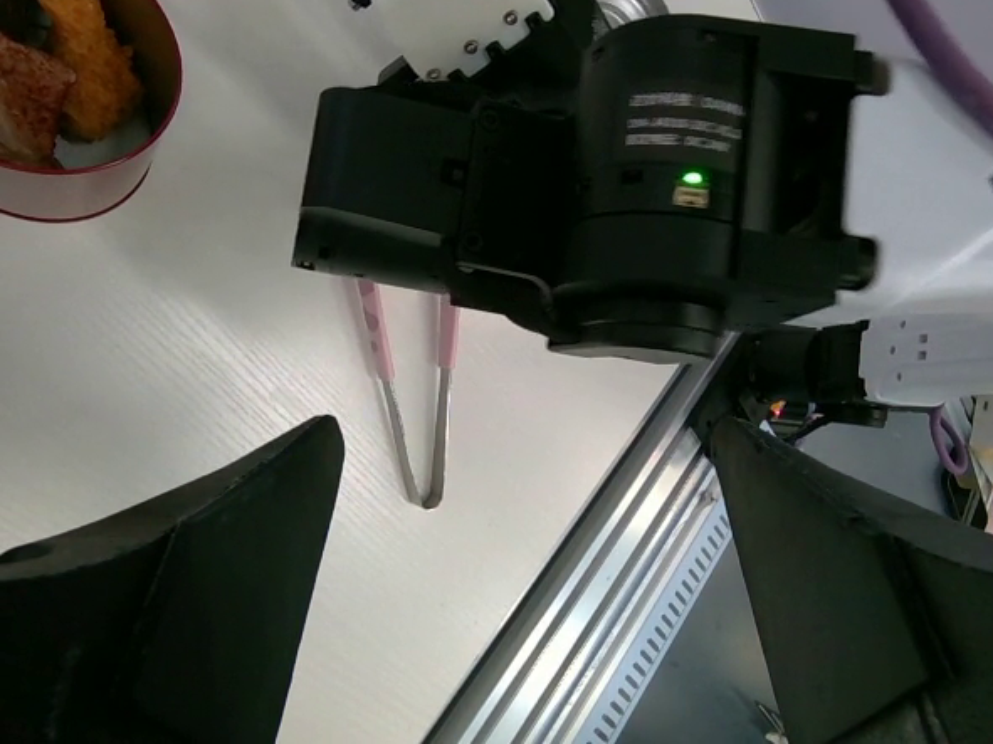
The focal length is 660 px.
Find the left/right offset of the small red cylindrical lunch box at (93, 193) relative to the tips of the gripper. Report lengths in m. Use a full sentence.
I need to move sideways to line up with the small red cylindrical lunch box at (93, 193), and the move is 0.178 m left.

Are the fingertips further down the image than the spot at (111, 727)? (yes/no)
No.

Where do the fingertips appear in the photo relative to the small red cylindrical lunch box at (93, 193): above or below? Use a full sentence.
The fingertips appear below the small red cylindrical lunch box at (93, 193) in the photo.

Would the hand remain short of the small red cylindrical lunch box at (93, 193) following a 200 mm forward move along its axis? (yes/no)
no

